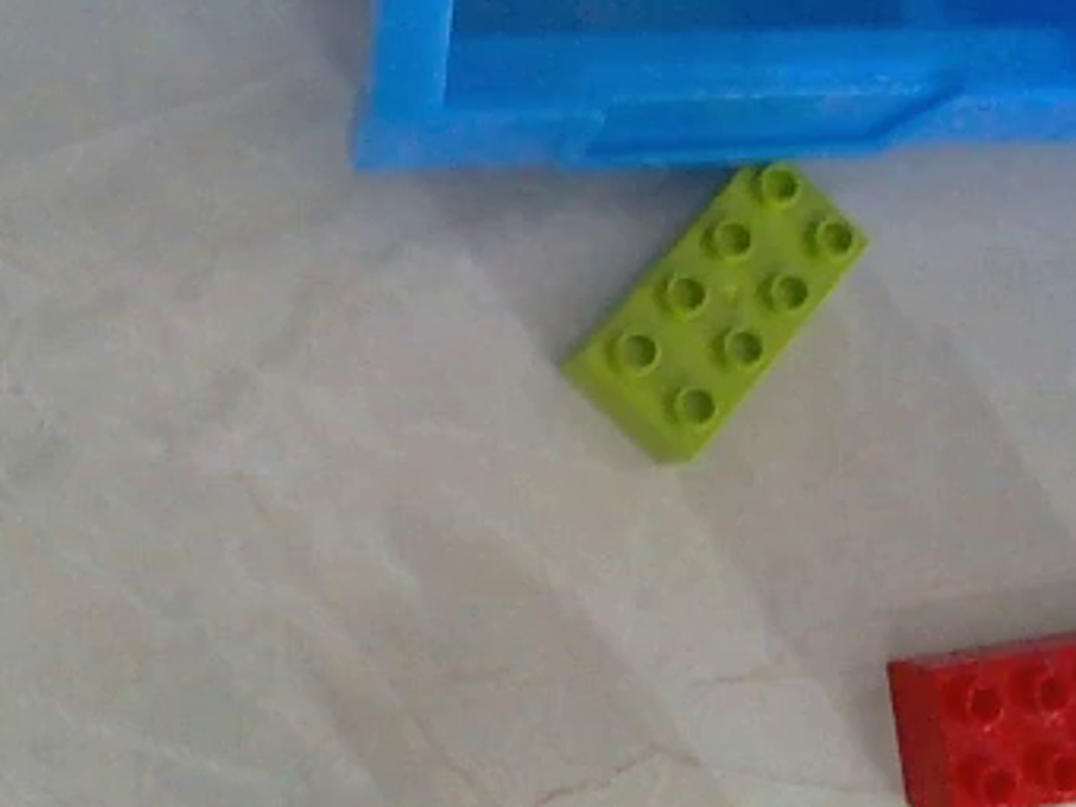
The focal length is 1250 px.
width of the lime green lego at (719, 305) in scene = 3.1 centimeters
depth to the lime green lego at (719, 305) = 25.5 centimeters
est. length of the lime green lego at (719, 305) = 6.5 centimeters
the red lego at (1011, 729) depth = 25.4 centimeters
